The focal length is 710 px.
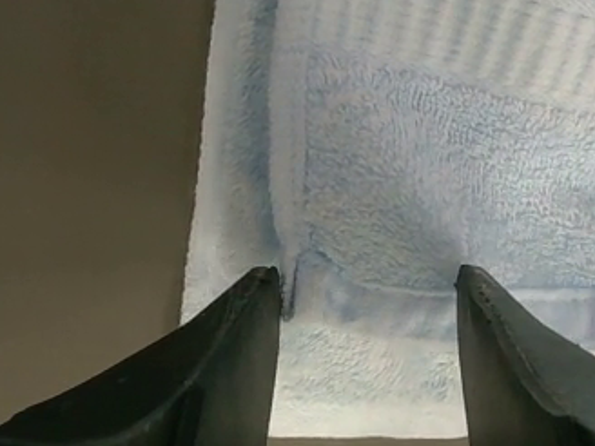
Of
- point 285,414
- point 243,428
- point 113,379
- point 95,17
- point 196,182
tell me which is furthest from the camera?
point 285,414

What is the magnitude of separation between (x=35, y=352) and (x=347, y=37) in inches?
3.94

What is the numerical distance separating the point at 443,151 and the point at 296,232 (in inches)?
1.48

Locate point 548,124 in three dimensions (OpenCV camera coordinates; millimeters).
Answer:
(57, -22, 155)

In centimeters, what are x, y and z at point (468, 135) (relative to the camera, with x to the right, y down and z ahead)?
(3.8, -1.9, 15.3)

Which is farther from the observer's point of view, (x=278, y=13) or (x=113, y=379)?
(x=278, y=13)

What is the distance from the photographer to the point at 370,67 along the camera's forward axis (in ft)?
0.47

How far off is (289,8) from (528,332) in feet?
0.24

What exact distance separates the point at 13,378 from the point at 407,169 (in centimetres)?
10.2

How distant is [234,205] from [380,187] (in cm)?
3.2

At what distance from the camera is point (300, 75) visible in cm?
14.1

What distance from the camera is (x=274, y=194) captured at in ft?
0.51

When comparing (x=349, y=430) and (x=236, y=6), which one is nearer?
(x=236, y=6)

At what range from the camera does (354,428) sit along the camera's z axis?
0.20 meters

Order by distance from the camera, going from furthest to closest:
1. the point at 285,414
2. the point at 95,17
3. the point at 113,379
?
the point at 285,414
the point at 95,17
the point at 113,379

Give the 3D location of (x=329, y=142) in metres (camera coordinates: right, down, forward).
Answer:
(0.007, -0.017, 0.149)

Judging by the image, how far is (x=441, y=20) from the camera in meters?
0.14

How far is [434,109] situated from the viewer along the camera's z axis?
0.15 meters

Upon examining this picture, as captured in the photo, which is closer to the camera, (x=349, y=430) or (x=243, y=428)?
(x=243, y=428)

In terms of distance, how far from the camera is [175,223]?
15.6 centimetres

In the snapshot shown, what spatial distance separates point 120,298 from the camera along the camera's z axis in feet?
0.54

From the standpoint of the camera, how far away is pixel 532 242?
0.17 m

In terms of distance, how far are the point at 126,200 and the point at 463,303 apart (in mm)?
73
